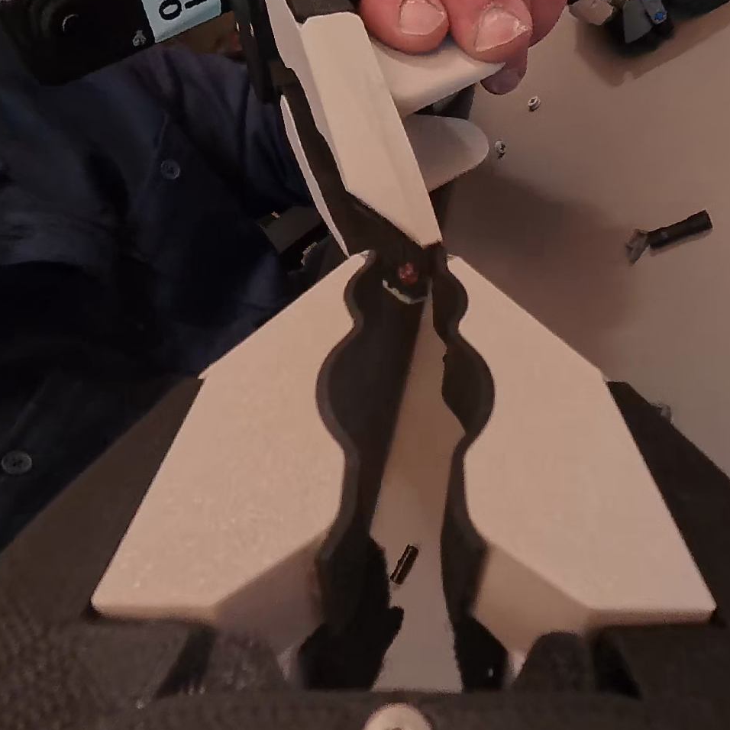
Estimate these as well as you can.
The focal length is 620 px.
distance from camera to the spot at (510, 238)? 32.4cm
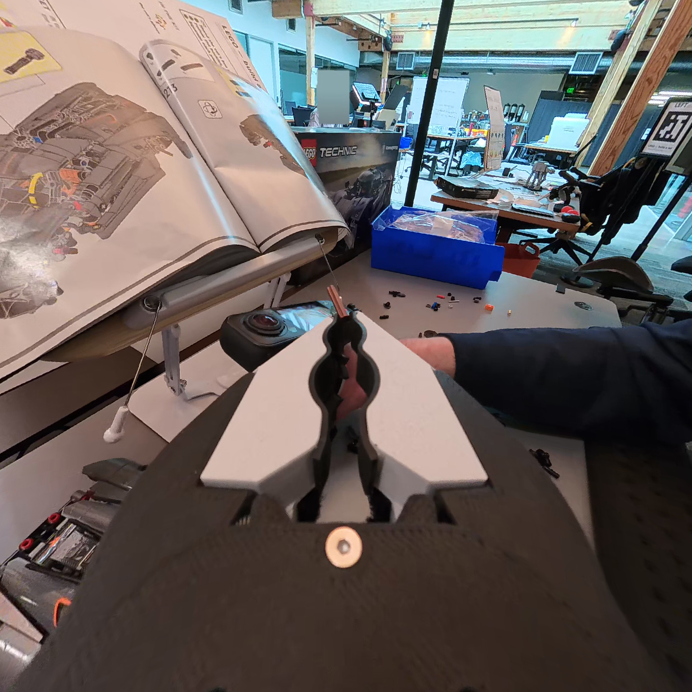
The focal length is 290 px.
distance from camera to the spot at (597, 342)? 31.3cm
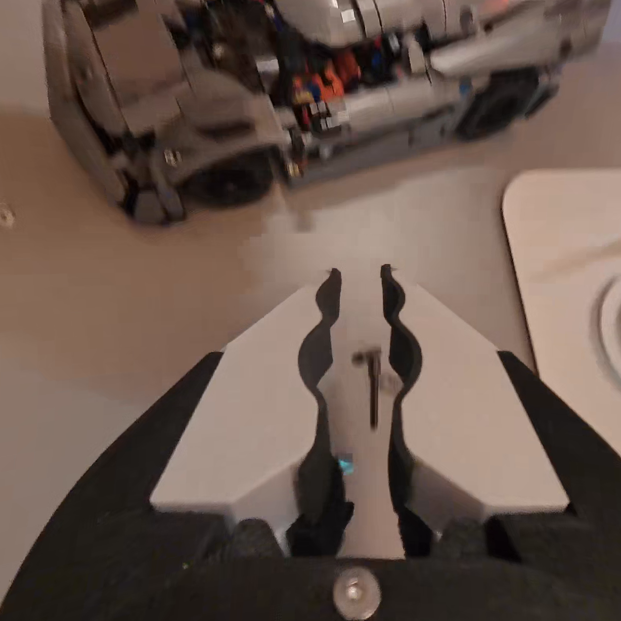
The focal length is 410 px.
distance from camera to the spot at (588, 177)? 24.6cm
